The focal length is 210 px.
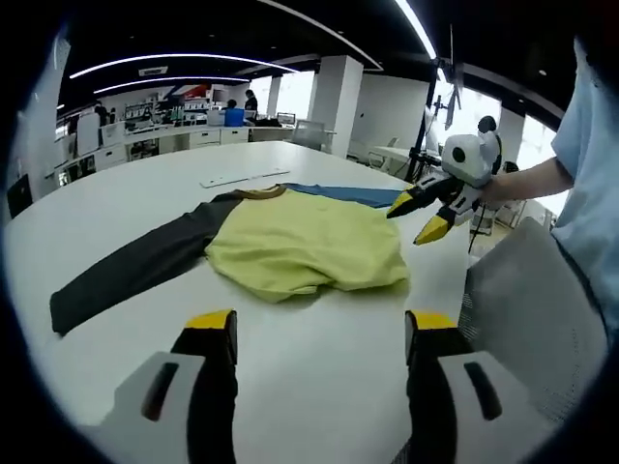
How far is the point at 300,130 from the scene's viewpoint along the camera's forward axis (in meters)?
2.944

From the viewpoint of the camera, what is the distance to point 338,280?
22.9 centimetres

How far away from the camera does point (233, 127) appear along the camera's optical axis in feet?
7.268

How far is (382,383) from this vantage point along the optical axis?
0.141 m

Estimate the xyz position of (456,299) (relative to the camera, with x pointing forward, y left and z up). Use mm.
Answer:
(247, -210, -109)

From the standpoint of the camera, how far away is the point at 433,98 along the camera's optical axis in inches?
32.26

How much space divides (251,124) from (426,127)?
93.26 inches

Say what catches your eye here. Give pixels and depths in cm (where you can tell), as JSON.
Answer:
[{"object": "dark sleeve", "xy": [131, 273]}, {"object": "flat white strip", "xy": [243, 177], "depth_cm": 54.0}, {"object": "grey mesh chair", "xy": [532, 320]}, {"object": "white table", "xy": [107, 198]}, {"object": "blue sleeve", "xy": [349, 192], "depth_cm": 55.1}]

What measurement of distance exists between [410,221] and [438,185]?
0.702ft

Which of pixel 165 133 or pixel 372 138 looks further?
pixel 372 138

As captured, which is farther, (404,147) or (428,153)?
(404,147)

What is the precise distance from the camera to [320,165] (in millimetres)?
797

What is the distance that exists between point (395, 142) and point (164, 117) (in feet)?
18.663

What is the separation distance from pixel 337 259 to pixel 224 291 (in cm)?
14.4

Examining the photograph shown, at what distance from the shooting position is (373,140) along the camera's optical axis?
4738 mm

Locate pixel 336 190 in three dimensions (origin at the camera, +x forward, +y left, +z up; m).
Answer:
(0.545, -0.047, 0.099)

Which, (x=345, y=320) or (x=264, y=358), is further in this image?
(x=345, y=320)

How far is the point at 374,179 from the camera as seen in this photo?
75.6 cm
